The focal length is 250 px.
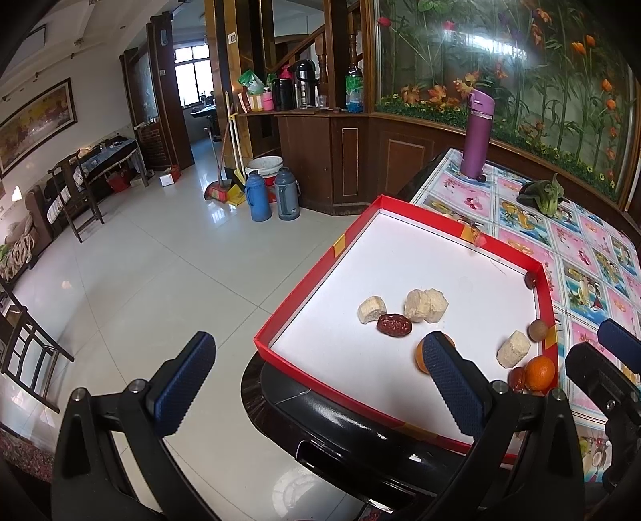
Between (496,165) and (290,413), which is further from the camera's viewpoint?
(496,165)

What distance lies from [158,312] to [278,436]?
1312 mm

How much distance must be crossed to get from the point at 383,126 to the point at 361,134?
0.149 meters

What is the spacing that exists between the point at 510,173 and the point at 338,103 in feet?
3.859

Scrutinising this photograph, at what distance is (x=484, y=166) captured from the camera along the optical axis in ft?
1.832

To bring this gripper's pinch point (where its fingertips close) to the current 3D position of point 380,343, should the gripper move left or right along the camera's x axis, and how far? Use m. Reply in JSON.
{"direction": "right", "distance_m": 0.053}

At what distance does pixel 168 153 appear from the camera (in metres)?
2.721

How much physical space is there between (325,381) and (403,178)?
4.859ft

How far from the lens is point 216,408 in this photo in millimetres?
800

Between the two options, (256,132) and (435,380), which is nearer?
(435,380)

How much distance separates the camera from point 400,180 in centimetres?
143.2

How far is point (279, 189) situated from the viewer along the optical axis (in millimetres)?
1581

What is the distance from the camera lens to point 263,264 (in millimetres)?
1407

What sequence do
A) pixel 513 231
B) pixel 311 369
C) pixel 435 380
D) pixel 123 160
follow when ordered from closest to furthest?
pixel 435 380
pixel 311 369
pixel 513 231
pixel 123 160

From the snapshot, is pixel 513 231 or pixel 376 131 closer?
pixel 513 231

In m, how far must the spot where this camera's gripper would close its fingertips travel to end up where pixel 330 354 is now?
0.073

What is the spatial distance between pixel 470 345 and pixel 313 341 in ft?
0.481

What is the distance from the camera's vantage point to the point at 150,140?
2782 millimetres

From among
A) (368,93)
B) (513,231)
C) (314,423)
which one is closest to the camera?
(314,423)

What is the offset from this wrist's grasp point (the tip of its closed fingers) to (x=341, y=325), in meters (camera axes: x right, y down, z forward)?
(0.021, 0.018, 0.081)

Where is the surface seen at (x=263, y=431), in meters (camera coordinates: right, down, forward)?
(-0.047, 0.142, 0.173)

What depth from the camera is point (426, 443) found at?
0.134m

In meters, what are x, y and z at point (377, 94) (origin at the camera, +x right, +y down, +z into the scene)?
(0.359, -1.034, 1.208)

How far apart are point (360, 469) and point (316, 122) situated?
156.2 centimetres

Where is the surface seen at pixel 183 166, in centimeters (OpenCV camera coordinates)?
(-187.7, -136.6, 288.3)

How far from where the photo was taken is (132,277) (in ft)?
4.457

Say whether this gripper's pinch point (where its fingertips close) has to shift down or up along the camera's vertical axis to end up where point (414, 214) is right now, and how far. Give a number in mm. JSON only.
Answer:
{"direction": "up", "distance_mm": 104}
